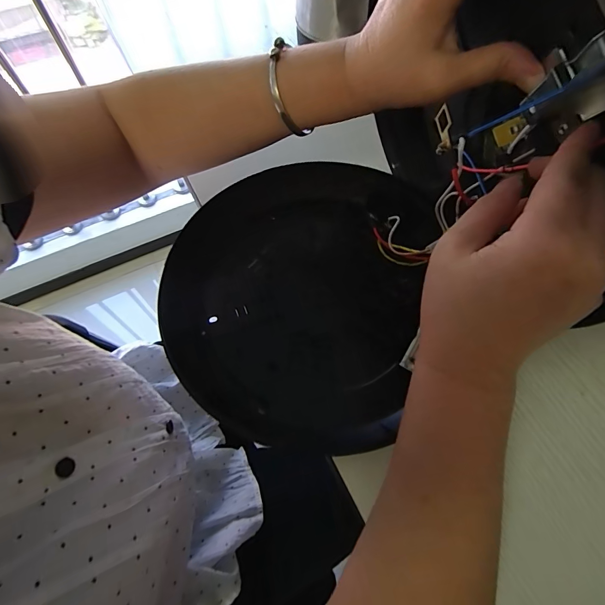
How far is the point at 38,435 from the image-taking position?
22.2 centimetres

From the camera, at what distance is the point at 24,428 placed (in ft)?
0.706

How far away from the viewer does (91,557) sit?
19.5cm

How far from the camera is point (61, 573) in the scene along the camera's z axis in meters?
0.180

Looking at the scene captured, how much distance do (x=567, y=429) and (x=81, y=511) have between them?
1.109 ft

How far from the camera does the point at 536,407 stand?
0.270m

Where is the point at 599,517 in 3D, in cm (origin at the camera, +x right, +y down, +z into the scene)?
(20.0, 14.6, 23.7)

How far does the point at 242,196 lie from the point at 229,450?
0.339 m

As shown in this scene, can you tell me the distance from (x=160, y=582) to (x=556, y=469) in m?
0.287

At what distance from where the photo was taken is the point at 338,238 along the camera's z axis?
1.106 feet

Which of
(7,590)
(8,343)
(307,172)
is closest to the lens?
(7,590)

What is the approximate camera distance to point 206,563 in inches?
13.97

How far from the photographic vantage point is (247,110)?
0.868 feet

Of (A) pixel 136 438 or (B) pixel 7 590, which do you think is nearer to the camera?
(B) pixel 7 590

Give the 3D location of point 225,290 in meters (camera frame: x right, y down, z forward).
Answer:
(-0.068, -0.011, 0.311)

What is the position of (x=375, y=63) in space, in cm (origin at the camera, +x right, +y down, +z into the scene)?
(4.3, -14.2, 20.9)

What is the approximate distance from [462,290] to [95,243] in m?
1.242

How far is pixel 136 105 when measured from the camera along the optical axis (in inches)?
10.39

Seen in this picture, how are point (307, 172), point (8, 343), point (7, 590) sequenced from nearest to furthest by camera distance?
point (7, 590) → point (8, 343) → point (307, 172)

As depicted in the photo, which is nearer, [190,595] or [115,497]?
[115,497]

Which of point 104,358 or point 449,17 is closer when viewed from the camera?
point 449,17

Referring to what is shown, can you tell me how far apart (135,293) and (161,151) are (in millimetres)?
1245
